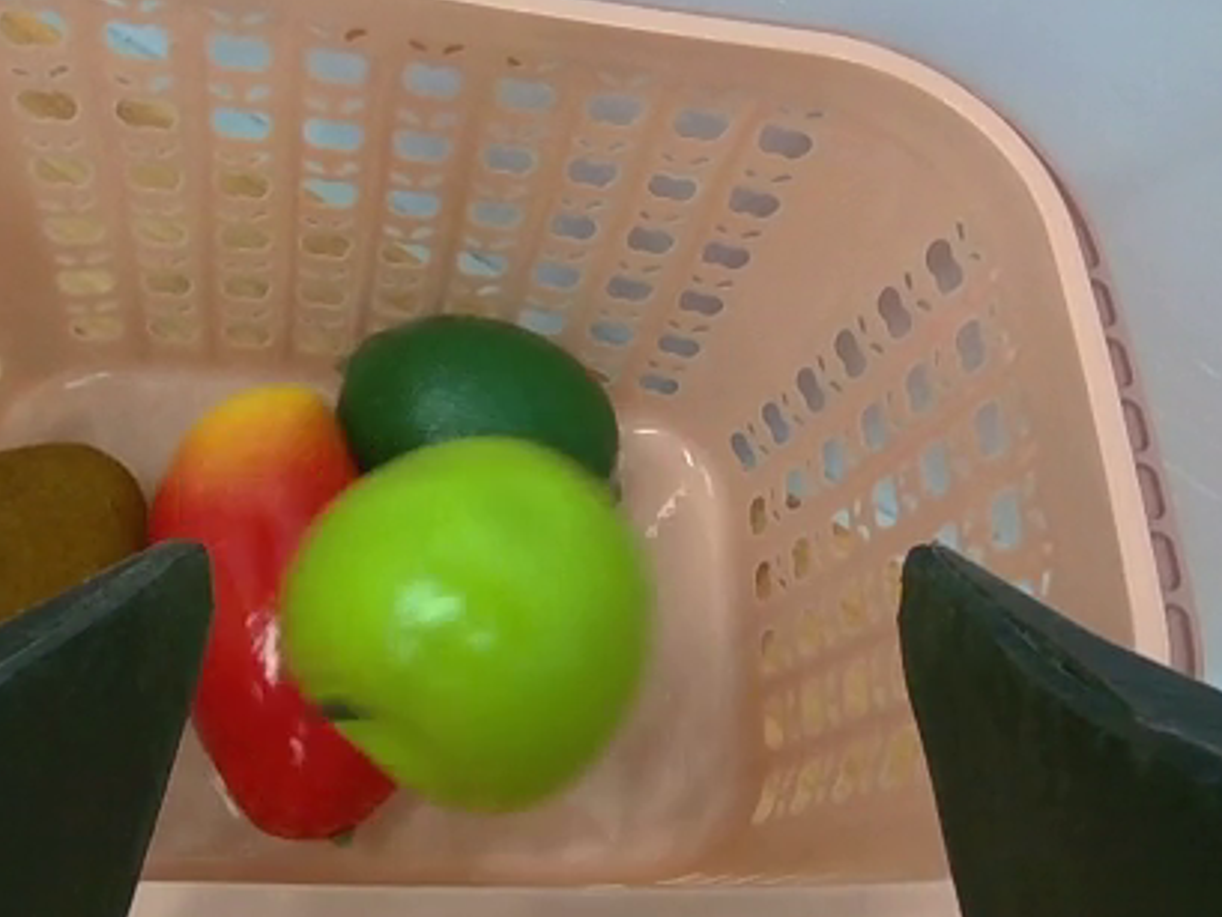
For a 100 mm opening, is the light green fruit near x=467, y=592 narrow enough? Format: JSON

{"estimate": true}

